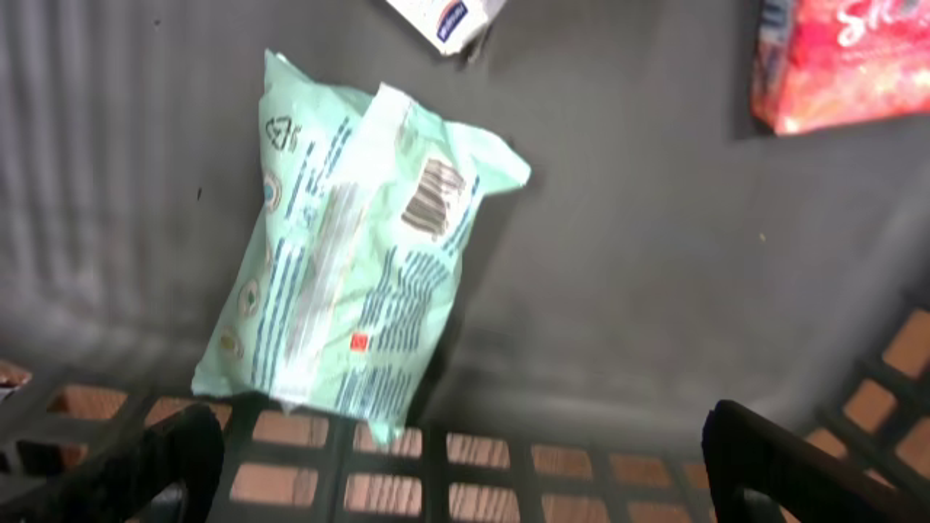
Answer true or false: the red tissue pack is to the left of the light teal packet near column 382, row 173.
false

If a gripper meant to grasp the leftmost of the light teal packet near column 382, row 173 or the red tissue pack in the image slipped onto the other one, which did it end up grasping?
the red tissue pack

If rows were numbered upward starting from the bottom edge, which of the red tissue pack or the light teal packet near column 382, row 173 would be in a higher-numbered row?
the red tissue pack

